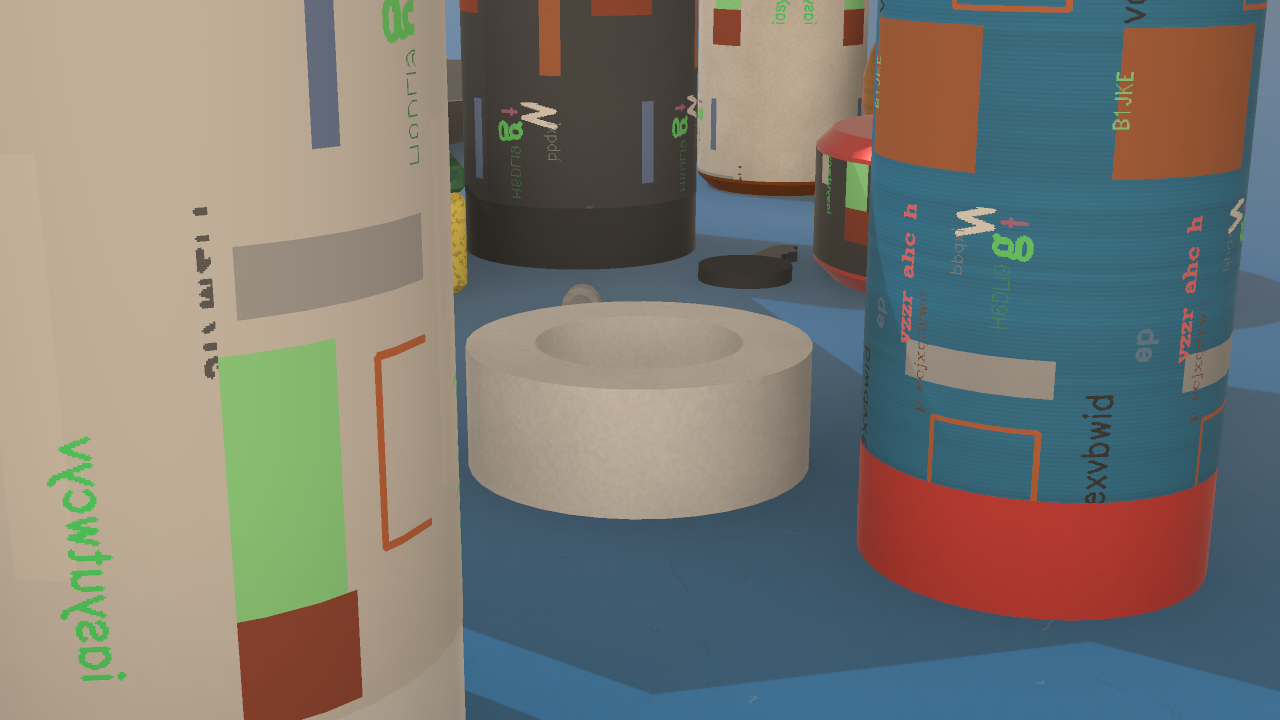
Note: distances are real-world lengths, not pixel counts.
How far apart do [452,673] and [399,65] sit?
58 millimetres

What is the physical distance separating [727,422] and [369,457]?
0.095 m

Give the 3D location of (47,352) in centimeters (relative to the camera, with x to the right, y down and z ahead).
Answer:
(-4.4, -0.1, 11.8)

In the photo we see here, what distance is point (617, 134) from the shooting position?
37.5 centimetres

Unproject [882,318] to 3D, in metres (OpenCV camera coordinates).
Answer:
(0.030, -0.005, 0.196)

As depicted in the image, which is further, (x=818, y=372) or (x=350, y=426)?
(x=818, y=372)

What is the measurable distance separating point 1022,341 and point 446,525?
0.242ft

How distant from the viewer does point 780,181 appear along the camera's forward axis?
48.2 cm

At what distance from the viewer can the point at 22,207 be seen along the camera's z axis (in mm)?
115

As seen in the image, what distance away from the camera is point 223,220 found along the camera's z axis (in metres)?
0.119

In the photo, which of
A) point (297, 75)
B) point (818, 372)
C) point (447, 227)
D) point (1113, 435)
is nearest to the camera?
point (297, 75)

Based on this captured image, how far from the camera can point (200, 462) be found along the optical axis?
12.2cm

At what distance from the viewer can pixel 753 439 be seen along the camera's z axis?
0.224m

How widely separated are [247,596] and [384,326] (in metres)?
0.025

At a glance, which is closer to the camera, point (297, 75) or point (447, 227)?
point (297, 75)

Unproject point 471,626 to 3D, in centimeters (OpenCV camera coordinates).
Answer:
(-2.0, 3.2, 18.7)

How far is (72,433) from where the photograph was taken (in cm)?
11.9

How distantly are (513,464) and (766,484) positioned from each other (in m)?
0.037

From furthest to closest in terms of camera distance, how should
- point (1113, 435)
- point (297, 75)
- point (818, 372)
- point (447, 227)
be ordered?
point (818, 372) > point (1113, 435) > point (447, 227) > point (297, 75)

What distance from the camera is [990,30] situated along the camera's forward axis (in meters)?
0.175

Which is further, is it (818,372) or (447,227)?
(818,372)

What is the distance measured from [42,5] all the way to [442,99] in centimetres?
3.7

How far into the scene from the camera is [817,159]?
36.9cm
